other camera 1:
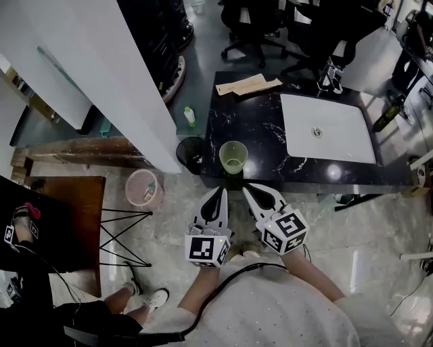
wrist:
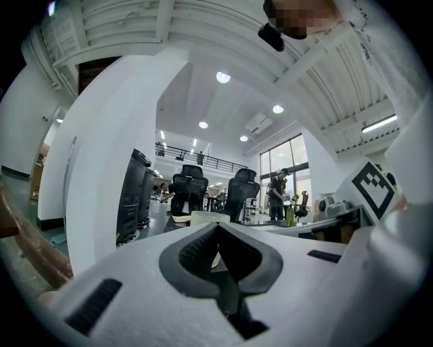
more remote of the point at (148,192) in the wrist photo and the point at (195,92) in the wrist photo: The point at (195,92) in the wrist photo.
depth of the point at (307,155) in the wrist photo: 4.31 metres.
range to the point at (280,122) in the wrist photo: 5.23 metres.
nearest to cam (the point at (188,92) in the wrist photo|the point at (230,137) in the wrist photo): The point at (188,92) in the wrist photo.
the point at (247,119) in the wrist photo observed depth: 5.56 metres.
